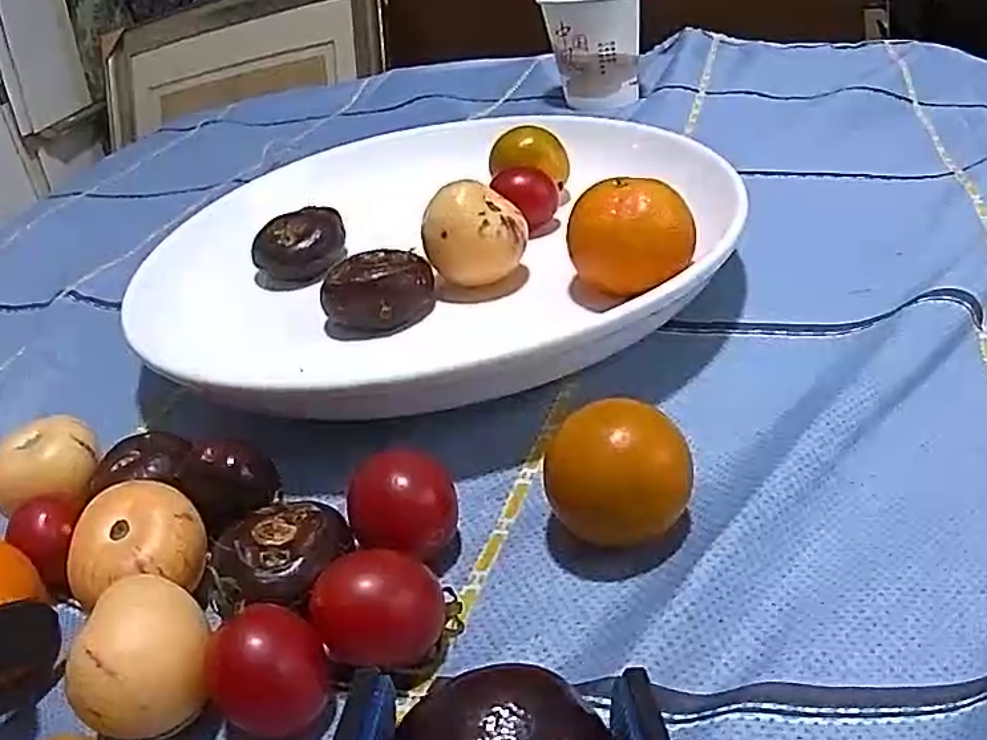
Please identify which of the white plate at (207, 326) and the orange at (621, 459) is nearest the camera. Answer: The orange.
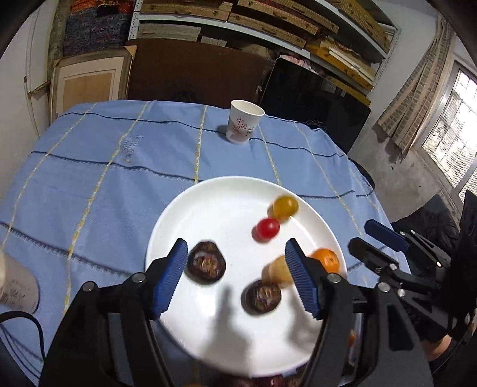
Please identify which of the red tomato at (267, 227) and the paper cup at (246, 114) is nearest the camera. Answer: The red tomato.
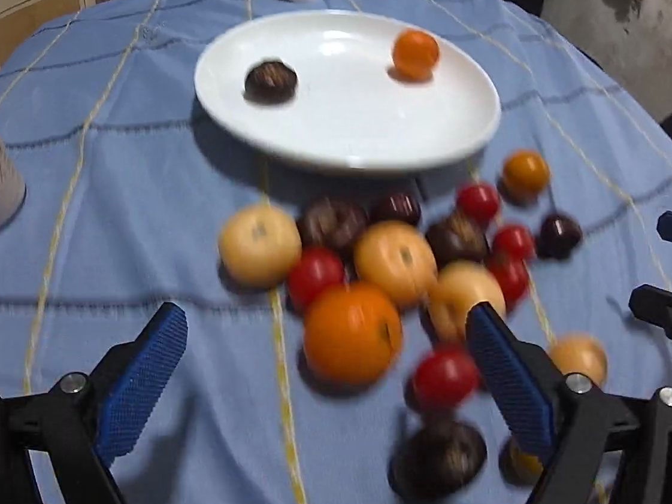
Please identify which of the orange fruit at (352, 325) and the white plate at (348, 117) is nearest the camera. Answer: The orange fruit.
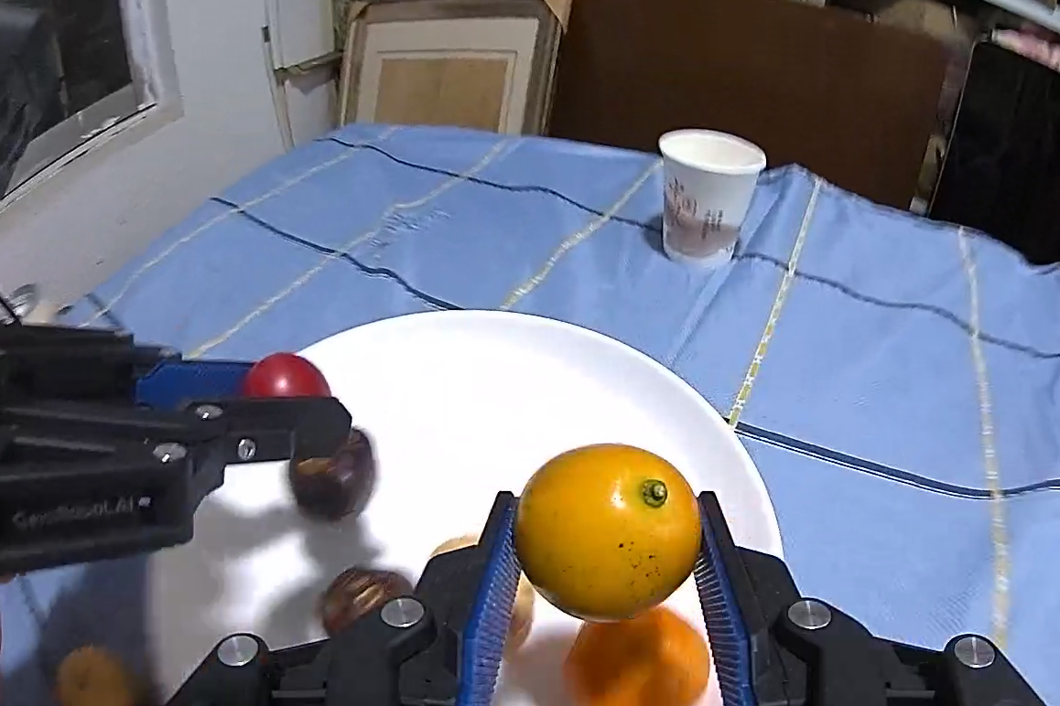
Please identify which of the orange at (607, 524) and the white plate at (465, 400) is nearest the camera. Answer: The orange.
